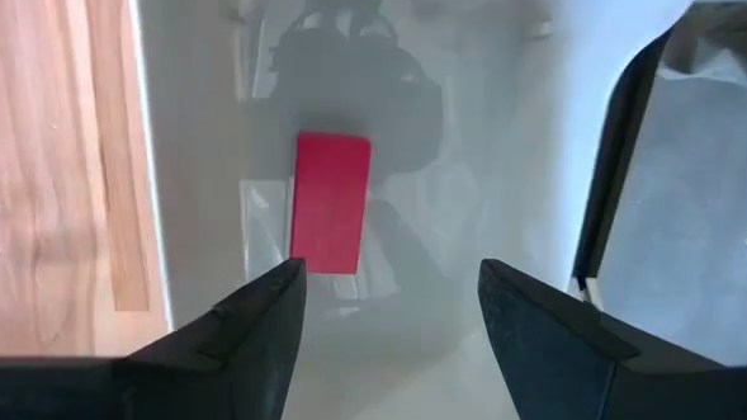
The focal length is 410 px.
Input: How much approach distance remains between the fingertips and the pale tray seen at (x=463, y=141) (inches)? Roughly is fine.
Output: 4 inches
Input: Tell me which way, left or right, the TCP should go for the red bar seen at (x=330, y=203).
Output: Left
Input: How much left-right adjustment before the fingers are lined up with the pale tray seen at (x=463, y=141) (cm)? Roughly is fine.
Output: 4 centimetres right
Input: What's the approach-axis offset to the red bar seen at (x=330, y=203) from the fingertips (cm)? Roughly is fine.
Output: 7 centimetres
